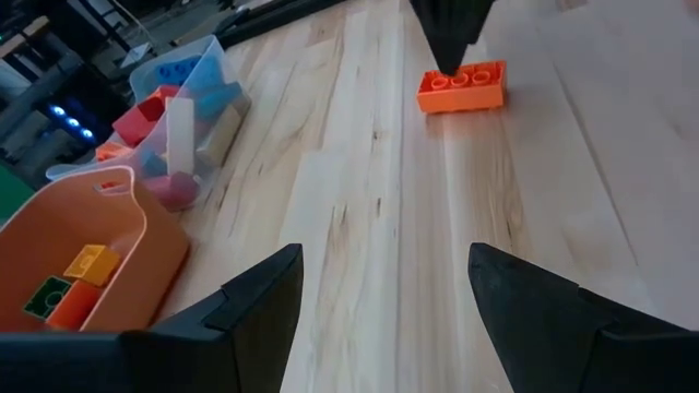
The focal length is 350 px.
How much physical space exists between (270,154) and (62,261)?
215 mm

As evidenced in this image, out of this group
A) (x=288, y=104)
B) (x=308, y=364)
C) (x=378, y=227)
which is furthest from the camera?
(x=288, y=104)

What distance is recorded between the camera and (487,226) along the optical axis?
0.213 meters

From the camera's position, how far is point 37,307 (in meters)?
0.294

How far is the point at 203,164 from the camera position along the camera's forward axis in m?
0.364

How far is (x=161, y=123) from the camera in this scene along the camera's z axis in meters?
0.328

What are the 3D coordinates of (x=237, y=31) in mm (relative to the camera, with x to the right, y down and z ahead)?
(-192, -281, 586)

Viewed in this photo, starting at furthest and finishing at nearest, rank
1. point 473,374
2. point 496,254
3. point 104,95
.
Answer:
1. point 104,95
2. point 473,374
3. point 496,254

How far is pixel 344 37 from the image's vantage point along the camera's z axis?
0.452 m

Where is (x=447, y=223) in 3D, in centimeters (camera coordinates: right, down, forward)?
(6.0, 1.5, 22.6)

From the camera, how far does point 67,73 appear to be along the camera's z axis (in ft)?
9.416

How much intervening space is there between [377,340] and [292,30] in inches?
19.36

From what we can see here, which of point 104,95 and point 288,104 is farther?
point 104,95

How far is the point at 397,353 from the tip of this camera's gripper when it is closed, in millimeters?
102

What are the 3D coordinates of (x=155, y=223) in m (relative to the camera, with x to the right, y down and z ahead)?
(-0.152, 0.018, 0.271)

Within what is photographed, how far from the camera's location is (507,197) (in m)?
0.220

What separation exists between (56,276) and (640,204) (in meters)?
0.426

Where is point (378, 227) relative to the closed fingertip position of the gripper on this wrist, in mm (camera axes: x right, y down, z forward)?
(8, 0, 135)

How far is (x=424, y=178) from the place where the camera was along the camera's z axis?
0.839 feet

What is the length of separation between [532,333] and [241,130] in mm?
387

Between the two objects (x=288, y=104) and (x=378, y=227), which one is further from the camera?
(x=288, y=104)

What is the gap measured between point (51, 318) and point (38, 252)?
94mm

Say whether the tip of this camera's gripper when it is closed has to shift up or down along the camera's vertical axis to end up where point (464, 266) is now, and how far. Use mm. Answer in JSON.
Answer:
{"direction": "down", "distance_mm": 20}

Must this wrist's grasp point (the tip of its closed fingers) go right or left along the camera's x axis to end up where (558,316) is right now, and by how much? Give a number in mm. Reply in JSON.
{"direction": "right", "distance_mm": 29}

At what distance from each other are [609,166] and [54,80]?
12.413 feet

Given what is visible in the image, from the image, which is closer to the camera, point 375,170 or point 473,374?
point 473,374

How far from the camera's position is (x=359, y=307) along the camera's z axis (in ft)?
0.701
